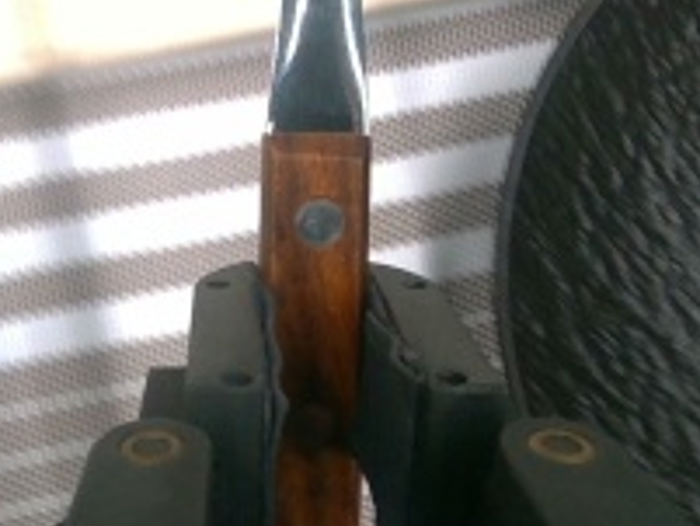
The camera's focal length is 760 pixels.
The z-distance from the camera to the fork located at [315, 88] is 8.7 cm.
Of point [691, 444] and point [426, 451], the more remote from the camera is point [691, 444].
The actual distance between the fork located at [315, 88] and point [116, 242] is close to 11.7 cm.
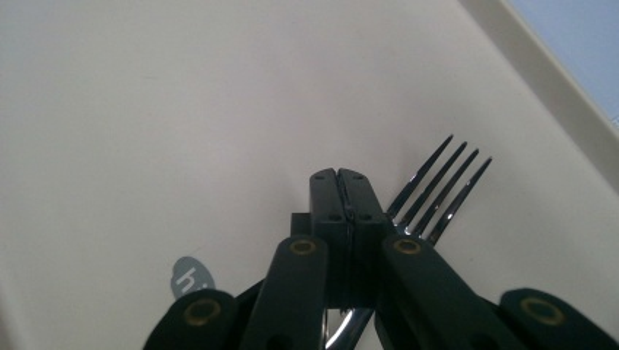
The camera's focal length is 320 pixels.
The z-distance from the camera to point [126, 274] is 14.3 cm.
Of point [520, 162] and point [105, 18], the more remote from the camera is point [105, 18].
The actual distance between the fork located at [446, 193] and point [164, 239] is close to 12.8 cm.
